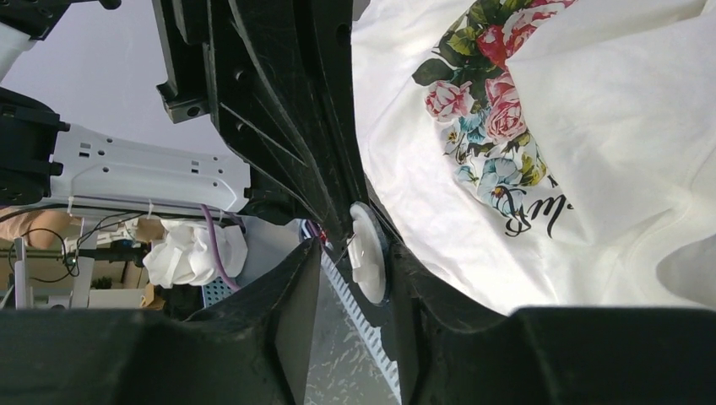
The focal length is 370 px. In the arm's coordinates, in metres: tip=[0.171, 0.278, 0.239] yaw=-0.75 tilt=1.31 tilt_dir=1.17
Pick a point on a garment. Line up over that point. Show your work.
Garment: at (523, 221)
Going straight down, the gripper lands at: (364, 246)
Offset right in the picture ≈ -0.029 m, ignoring height (the point only appears right of the landing spot because of the viewpoint)
Offset up in the picture ≈ 0.041 m
Picture right, in the arm's axes = (cos(yaw), sin(yaw)) = (cos(-0.75), sin(-0.75)) = (0.732, -0.682)
Picture up, in the arm's axes = (-sin(yaw), cos(yaw)) = (0.682, 0.732)
Move = offset right · picture right + offset up · picture up = -0.029 · (0.732, -0.682) + 0.041 · (0.682, 0.732) = (0.007, 0.050) m
Goal = tip + move = (0.171, 0.278) + (0.007, 0.050) = (0.178, 0.328) m
Distance to move = √(0.007² + 0.050²) = 0.050 m
Lined up to begin with (within 0.02 m)? 0.050 ≥ 0.02, so no
